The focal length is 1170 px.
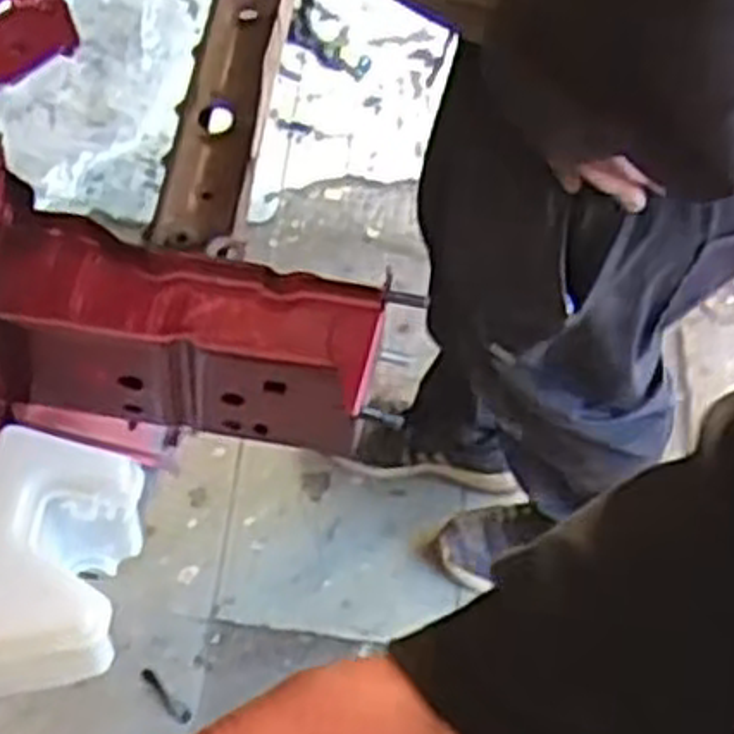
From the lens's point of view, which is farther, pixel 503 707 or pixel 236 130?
pixel 236 130

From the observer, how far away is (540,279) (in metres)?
0.926

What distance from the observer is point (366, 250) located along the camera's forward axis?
1.755 metres

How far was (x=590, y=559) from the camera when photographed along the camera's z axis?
0.429m

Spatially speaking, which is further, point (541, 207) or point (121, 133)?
point (121, 133)

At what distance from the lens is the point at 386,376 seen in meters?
1.629

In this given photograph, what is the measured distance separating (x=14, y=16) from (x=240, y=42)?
0.679 meters

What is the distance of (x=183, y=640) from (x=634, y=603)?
1.067m

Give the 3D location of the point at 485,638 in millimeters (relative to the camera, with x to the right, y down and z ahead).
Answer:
(43, 100, 429)

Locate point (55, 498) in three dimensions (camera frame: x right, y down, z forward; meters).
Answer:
(-0.173, 0.073, 0.637)

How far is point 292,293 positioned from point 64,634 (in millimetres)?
220

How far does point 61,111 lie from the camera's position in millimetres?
1798

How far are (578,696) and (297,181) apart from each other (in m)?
1.507

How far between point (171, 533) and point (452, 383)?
1.342ft

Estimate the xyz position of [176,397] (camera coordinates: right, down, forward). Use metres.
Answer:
(-0.110, 0.018, 0.667)

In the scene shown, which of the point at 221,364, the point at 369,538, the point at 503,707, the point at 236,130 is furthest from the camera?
the point at 369,538

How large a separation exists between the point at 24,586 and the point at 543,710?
0.298 m

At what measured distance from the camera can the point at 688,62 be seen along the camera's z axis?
1.807 ft

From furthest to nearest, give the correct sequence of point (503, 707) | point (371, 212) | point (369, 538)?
point (371, 212), point (369, 538), point (503, 707)

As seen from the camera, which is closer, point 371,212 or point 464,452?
point 464,452

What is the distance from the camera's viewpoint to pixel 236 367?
2.085ft

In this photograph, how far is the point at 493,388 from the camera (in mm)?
1162

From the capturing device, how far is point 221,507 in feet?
4.961
